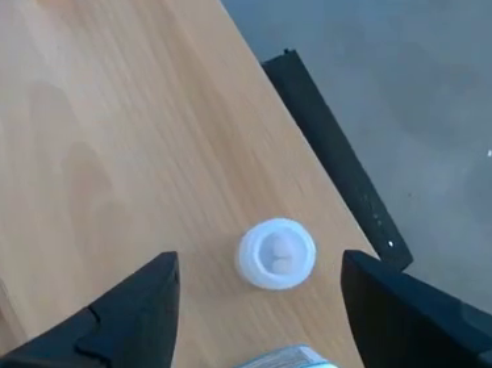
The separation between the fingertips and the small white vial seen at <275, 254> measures 81 millimeters.
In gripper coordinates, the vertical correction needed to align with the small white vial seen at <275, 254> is 35 millimeters down.
